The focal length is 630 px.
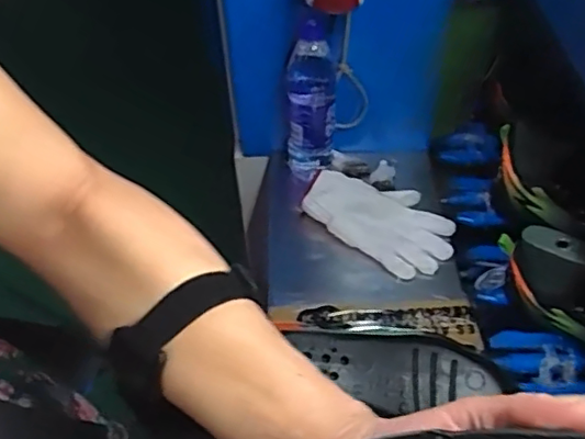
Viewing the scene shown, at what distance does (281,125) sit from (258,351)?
0.626 meters

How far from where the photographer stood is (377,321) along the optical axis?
722mm

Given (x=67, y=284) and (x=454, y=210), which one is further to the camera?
(x=454, y=210)

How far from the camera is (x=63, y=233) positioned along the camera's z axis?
34.7cm

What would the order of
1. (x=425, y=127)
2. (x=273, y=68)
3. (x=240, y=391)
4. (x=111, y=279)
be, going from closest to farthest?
(x=240, y=391) → (x=111, y=279) → (x=273, y=68) → (x=425, y=127)

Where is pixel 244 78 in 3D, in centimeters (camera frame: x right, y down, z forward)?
(-6.2, -19.0, 87.6)

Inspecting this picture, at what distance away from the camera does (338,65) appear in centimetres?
82.0

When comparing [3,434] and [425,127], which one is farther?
[425,127]

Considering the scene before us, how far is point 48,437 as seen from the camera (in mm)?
387

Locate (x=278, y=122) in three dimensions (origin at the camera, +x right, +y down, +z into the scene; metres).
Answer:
(-0.017, -0.136, 0.901)

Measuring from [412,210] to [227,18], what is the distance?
0.338m

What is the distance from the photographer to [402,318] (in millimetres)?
718

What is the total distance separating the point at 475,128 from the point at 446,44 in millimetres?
191

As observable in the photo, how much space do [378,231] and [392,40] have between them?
280mm

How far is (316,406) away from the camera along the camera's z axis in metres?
0.288

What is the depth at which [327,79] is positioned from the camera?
83.0cm

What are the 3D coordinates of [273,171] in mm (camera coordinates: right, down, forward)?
(-24, -69, 935)

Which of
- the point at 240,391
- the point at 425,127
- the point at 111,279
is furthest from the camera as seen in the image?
the point at 425,127

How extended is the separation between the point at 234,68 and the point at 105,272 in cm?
58.1

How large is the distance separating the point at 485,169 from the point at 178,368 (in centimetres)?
74.3

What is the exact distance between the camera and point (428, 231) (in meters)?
0.802

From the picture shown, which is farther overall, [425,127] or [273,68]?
[425,127]

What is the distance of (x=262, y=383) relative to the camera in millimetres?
297
